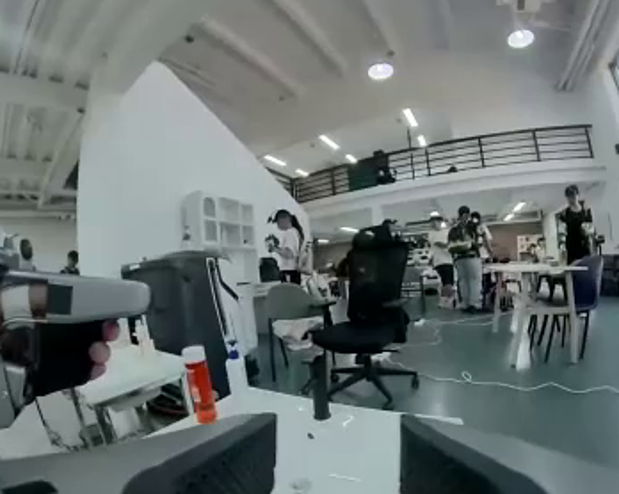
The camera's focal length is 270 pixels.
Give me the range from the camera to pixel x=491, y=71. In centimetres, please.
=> 486.2 centimetres
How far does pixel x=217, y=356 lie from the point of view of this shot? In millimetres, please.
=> 1712 millimetres
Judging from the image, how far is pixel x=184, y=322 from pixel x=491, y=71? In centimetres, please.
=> 739.0 centimetres
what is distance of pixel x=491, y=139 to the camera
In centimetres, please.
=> 518.2 centimetres
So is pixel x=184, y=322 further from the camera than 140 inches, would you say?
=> no
